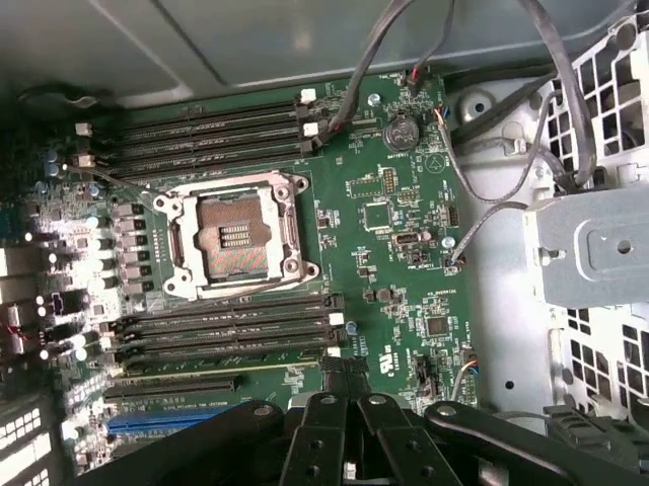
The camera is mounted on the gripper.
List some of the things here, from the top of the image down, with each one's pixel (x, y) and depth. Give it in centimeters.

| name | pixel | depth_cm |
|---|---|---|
| grey cable | [447, 26] | 20.1 |
| grey cable | [349, 105] | 20.0 |
| grey cable | [577, 106] | 16.9 |
| black RAM slot | [288, 108] | 25.0 |
| grey cable | [544, 113] | 22.3 |
| black RAM slot | [193, 137] | 25.7 |
| grey cable | [481, 145] | 26.3 |
| black RAM slot | [219, 149] | 25.6 |
| black RAM slot | [187, 165] | 25.7 |
| grey cable | [516, 206] | 19.1 |
| green motherboard | [376, 214] | 25.4 |
| silver CPU socket | [231, 236] | 25.9 |
| black RAM slot | [328, 302] | 24.4 |
| black RAM slot | [207, 323] | 26.0 |
| black RAM slot | [279, 330] | 25.8 |
| black RAM slot | [332, 339] | 24.5 |
| black RAM slot | [221, 383] | 25.6 |
| grey cable | [505, 415] | 26.3 |
| blue expansion slot | [136, 422] | 26.1 |

